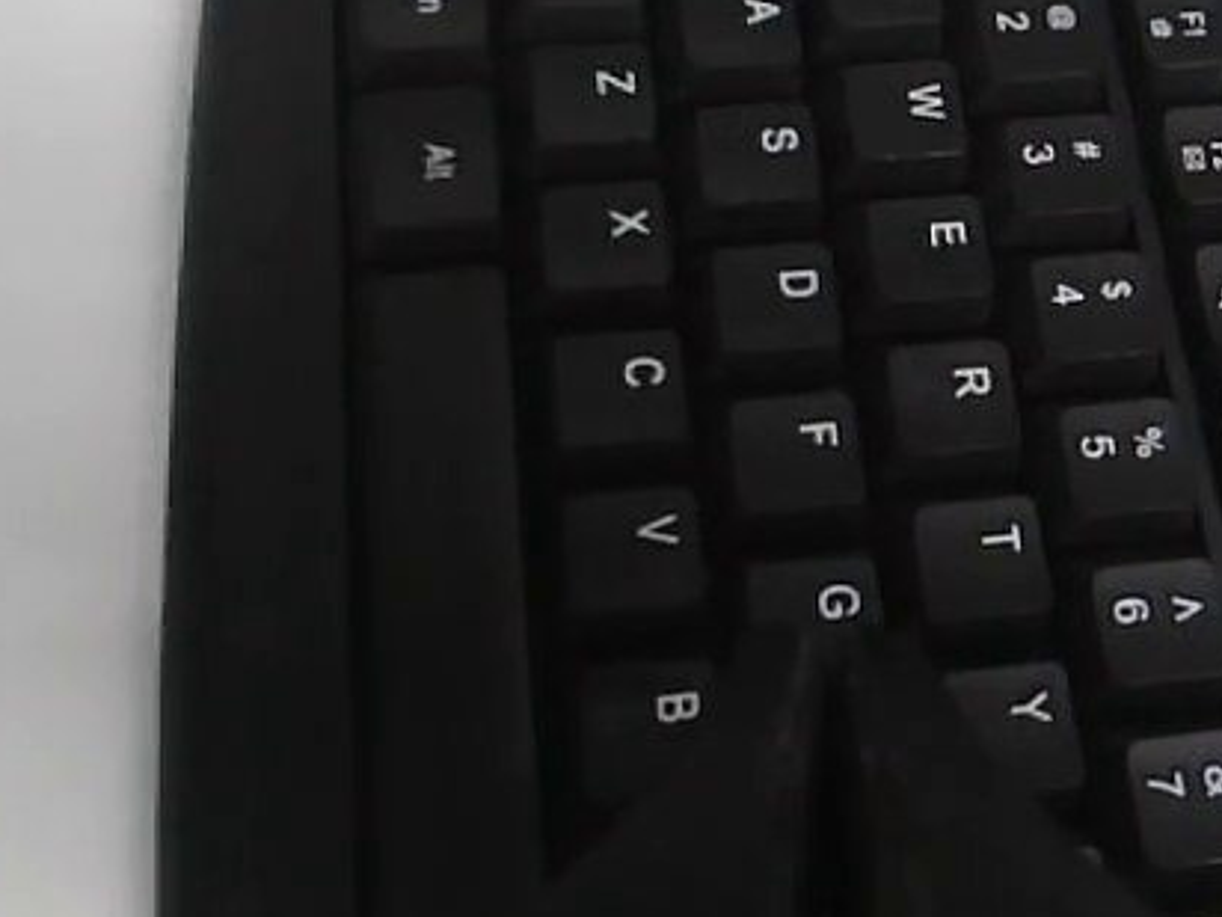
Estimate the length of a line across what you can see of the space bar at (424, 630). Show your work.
True span ≈ 1.7 cm
Opposite edges: (365, 631), (522, 629)
Span in pixels = √((522 - 365)² + (631 - 629)²) = 157 px
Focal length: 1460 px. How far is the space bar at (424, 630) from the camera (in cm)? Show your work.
Depth = focal length · true span / span in pixels = 1460 · 1.7 / 157 = 15.8 cm
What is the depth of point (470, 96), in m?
0.175
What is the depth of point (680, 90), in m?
0.180
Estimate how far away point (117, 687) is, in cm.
16.5
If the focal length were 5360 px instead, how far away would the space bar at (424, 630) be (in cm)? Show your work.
Depth = focal length · true span / span in pixels = 5360 · 1.7 / 157 = 58.0 cm
